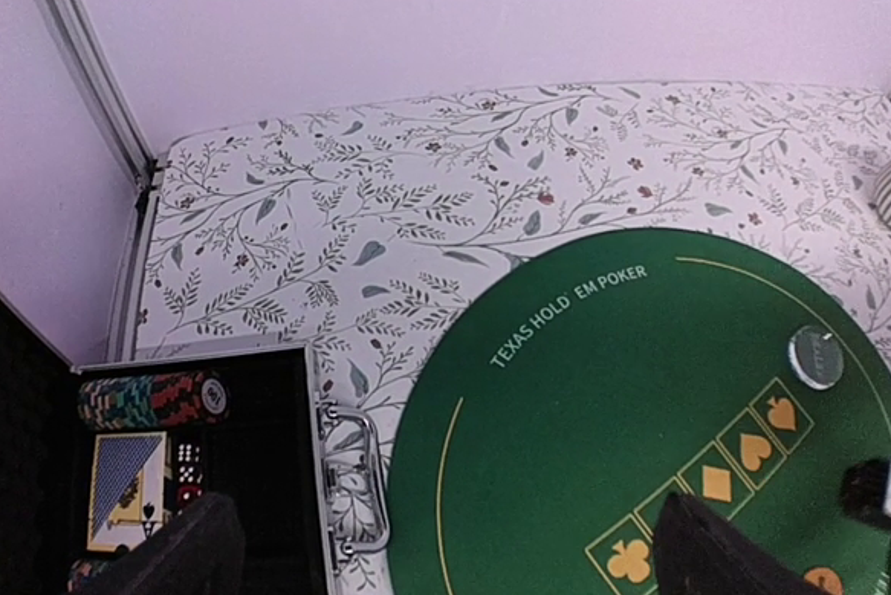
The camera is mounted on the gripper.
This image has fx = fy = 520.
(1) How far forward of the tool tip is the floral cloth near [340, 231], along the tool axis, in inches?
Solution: 14.5 in.
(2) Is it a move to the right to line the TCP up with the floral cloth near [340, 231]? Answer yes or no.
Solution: No.
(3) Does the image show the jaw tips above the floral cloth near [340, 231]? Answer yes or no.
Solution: No.
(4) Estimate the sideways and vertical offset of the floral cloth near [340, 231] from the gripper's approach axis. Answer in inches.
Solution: 3.8 in left; 3.4 in down.
